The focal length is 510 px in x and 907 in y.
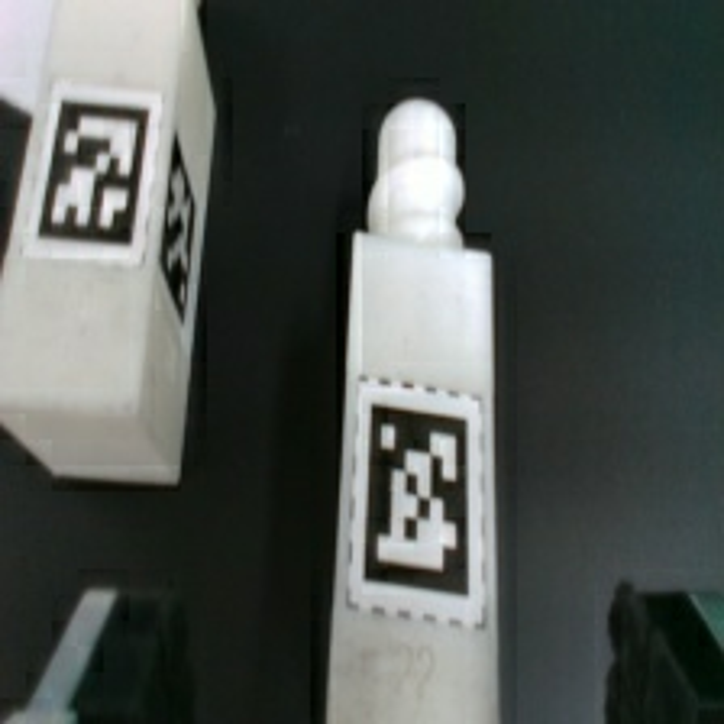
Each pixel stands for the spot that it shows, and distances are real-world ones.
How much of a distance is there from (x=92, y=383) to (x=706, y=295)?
0.161 meters

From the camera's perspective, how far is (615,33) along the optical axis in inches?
6.60

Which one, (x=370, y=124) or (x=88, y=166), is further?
(x=370, y=124)

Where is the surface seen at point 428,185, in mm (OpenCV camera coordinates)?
(14, -22, 119)

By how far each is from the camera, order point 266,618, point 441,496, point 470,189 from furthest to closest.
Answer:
point 470,189 → point 266,618 → point 441,496

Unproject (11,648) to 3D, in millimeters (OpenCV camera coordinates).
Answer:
(-81, 38, 117)

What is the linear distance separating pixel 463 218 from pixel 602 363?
4.5 centimetres

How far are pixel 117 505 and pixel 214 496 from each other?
0.075 feet

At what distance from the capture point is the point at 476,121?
0.514 feet

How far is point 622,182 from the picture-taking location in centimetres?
15.6

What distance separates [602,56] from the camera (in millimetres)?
165

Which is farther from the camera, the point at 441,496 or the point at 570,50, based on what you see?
the point at 570,50

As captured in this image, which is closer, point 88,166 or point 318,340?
point 88,166

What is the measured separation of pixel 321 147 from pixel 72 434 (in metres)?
0.078

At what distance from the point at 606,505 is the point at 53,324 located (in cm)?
13.1

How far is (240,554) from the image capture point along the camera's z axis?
12.5 centimetres

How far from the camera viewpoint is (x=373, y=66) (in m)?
0.158

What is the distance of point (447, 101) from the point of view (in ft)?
0.516

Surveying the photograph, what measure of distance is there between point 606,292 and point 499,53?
5.4 centimetres

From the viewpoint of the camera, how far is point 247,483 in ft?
0.421

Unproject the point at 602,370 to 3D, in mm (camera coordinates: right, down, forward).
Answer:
(65, 2, 142)

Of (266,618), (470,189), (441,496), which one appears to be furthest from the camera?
(470,189)

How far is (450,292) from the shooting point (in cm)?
10.9
